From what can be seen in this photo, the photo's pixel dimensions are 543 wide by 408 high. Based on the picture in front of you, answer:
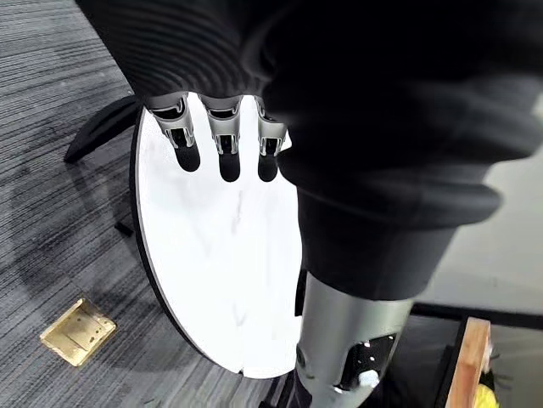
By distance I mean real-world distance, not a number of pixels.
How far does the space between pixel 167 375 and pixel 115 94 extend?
0.78 metres

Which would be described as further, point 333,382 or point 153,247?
point 153,247

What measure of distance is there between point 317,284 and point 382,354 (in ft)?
0.09

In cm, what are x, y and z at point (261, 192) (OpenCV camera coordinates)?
(-3.4, -4.1, 50.4)

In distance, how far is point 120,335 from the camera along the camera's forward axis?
64.4 cm

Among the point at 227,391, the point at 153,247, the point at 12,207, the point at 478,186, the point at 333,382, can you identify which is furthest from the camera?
the point at 227,391

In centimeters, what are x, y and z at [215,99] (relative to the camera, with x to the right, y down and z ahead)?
(-2.8, -5.0, 11.3)

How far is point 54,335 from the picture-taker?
53.9cm

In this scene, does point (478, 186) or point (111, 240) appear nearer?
point (478, 186)

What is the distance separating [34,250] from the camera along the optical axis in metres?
0.52

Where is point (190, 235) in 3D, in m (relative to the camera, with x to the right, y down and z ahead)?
(-0.125, 0.031, 0.363)

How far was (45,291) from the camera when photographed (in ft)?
1.75

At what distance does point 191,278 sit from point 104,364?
469 millimetres

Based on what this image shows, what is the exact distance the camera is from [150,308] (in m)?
0.71

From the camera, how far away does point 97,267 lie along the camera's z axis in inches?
24.02

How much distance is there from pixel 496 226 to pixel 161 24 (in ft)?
3.66

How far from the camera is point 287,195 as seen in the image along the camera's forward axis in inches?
22.68

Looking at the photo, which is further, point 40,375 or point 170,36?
point 40,375

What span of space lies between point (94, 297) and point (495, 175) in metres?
1.15

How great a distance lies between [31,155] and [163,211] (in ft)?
1.41

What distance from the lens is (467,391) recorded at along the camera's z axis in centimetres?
79.7

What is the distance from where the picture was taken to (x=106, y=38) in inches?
2.68

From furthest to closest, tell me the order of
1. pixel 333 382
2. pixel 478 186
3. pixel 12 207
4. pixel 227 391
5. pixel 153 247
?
pixel 227 391 > pixel 12 207 > pixel 153 247 > pixel 333 382 > pixel 478 186
